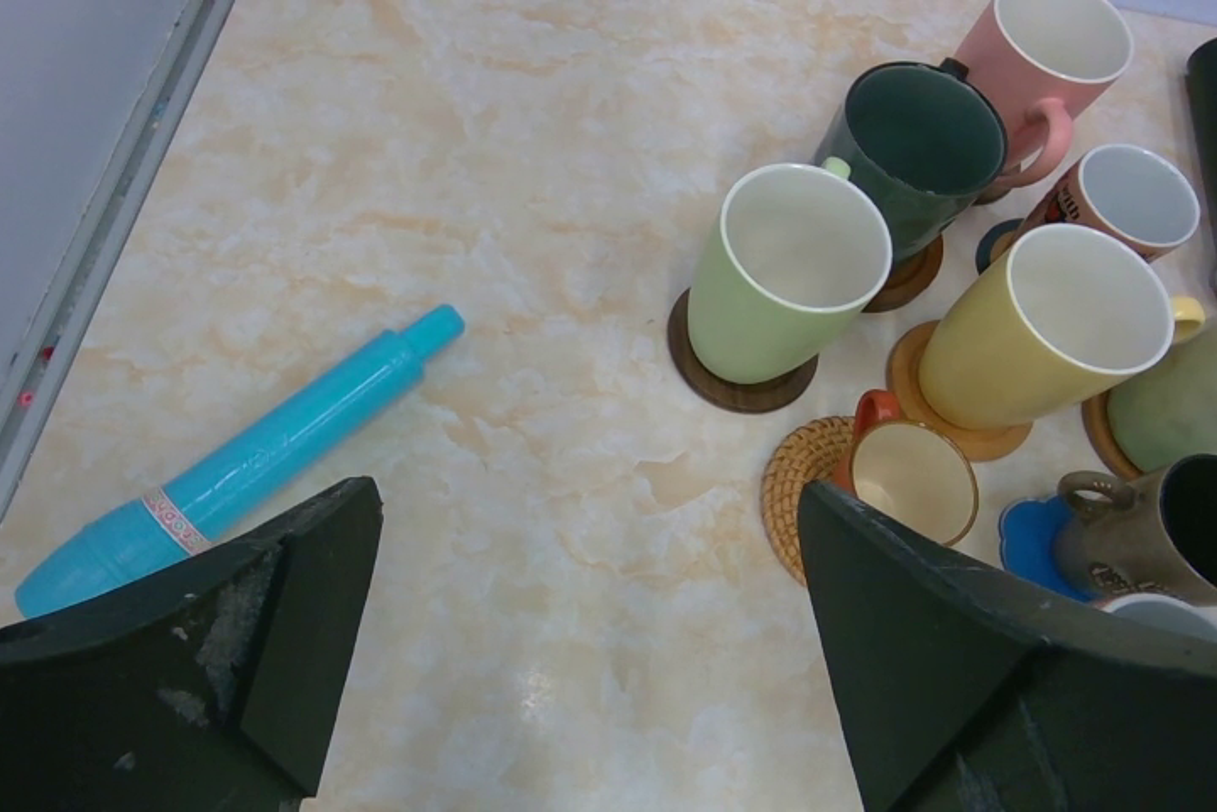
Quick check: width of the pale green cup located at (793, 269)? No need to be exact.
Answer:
around 0.08 meters
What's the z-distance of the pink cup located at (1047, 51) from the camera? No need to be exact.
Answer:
around 0.43 meters
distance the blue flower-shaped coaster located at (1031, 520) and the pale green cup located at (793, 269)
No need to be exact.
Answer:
around 0.20 meters
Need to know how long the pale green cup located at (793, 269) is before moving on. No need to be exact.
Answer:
around 0.11 meters
